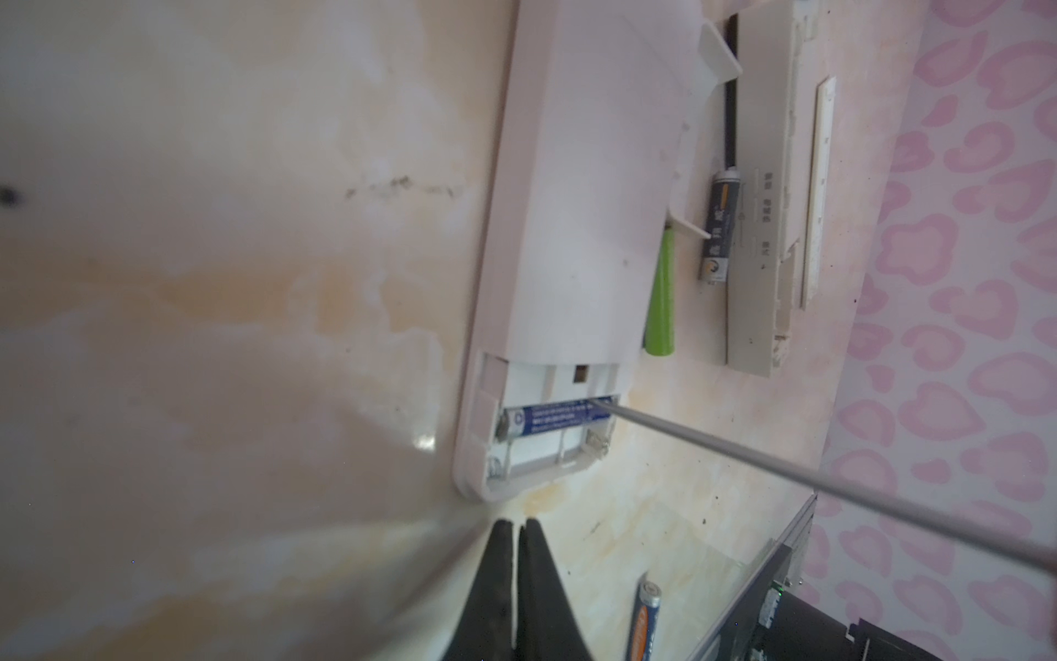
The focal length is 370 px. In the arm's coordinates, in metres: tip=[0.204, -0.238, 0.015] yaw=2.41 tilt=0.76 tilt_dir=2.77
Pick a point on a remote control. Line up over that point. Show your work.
Remote control: at (571, 200)
Going straight down, the gripper lands at: (487, 522)
Gap right in the image ~ 0.011 m
Gap up in the image ~ 0.078 m
Image right, in the arm's axes = (cos(yaw), sin(yaw)) = (cos(2.41), sin(2.41)) = (-0.744, 0.668)
Image up, in the arm's axes = (-sin(yaw), cos(yaw)) = (-0.668, -0.744)
Move = gap right * image right + gap up * image up = 0.011 * (-0.744, 0.668) + 0.078 * (-0.668, -0.744) = (-0.060, -0.051) m
Target = tip + move = (0.204, -0.238) + (-0.060, -0.051) = (0.144, -0.289) m
Length of the move = sqrt((-0.060)**2 + (-0.051)**2) = 0.079 m
Lined up to begin with (within 0.02 m)? 0.079 >= 0.02, so no
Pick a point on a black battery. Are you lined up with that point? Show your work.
Black battery: at (720, 229)
Going straight down, the gripper lands at: (487, 522)
Gap right in the image ~ 0.117 m
Gap up in the image ~ 0.075 m
Image right, in the arm's axes = (cos(yaw), sin(yaw)) = (cos(2.41), sin(2.41)) = (-0.744, 0.668)
Image up, in the arm's axes = (-sin(yaw), cos(yaw)) = (-0.668, -0.744)
Move = gap right * image right + gap up * image up = 0.117 * (-0.744, 0.668) + 0.075 * (-0.668, -0.744) = (-0.137, 0.022) m
Target = tip + move = (0.204, -0.238) + (-0.137, 0.022) = (0.067, -0.216) m
Length of the move = sqrt((-0.137)**2 + 0.022**2) = 0.139 m
Lined up (within 0.02 m)? 0.139 >= 0.02, so no
